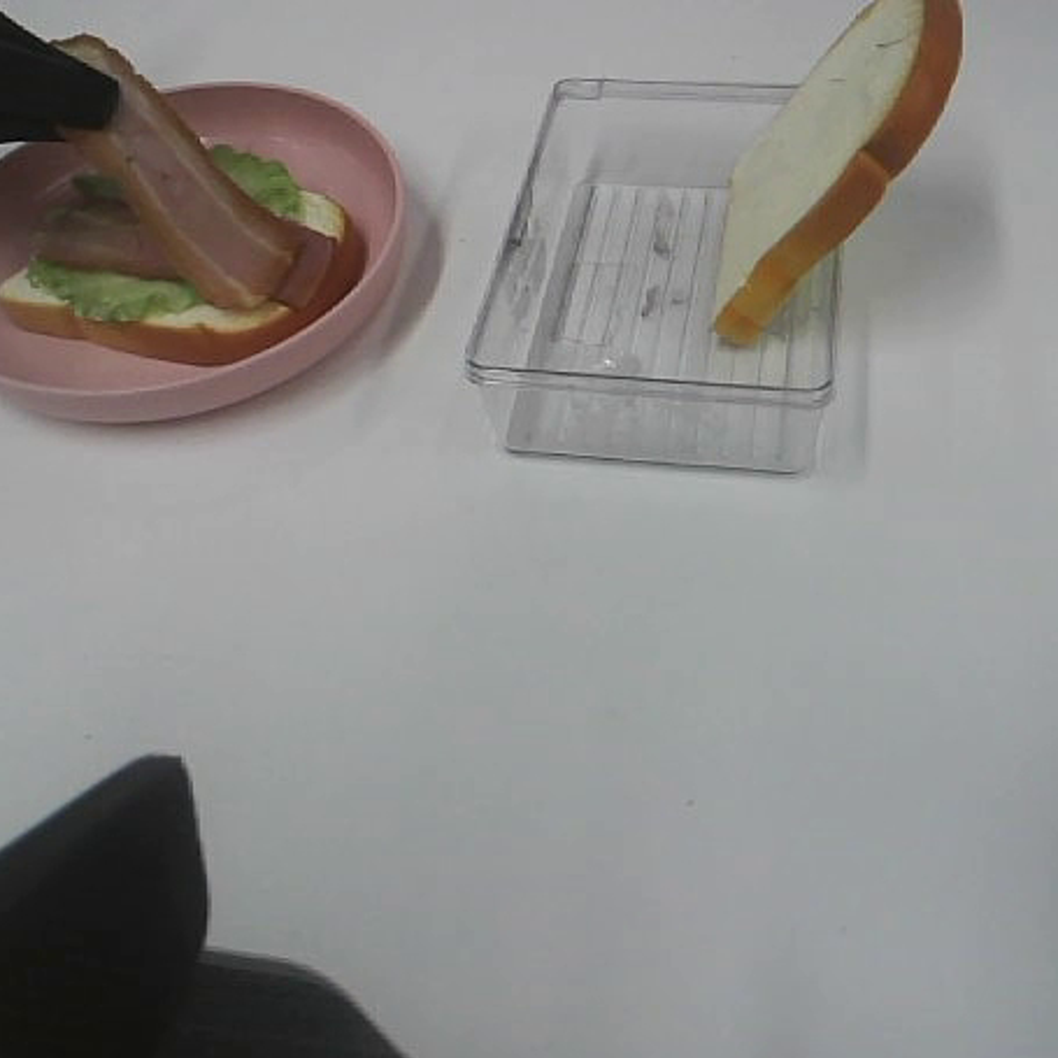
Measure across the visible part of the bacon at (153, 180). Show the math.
True span ≈ 3.6 cm
Edge pixels: (130, 204), (195, 138)
Span in pixels = √((195 − 130)² + (204 − 138)²) = 93 px
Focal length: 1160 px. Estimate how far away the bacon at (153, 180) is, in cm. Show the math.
Distance from the camera = focal length × true span ÷ span in pixels = 1160 × 3.6 ÷ 93 = 44.9 cm
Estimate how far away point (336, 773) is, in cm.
37.0
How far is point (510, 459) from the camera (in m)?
0.45
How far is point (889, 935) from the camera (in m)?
0.33
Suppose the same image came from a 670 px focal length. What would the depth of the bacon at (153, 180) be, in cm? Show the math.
Distance from the camera = focal length × true span ÷ span in pixels = 670 × 3.6 ÷ 93 = 25.9 cm
